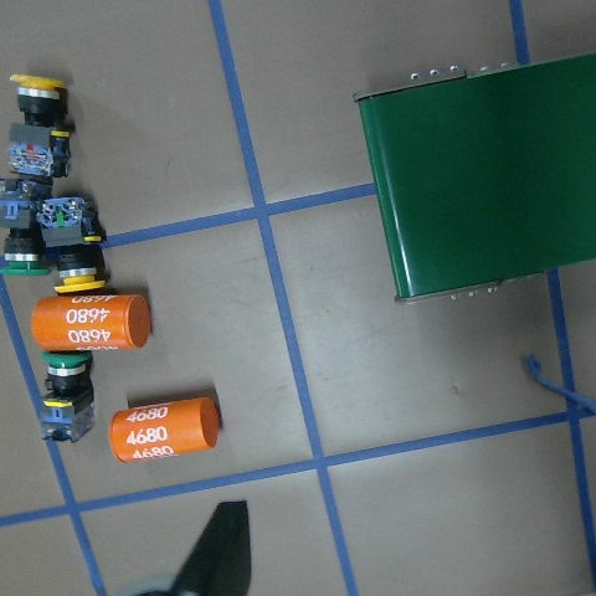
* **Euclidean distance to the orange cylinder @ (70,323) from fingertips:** 40.7 centimeters
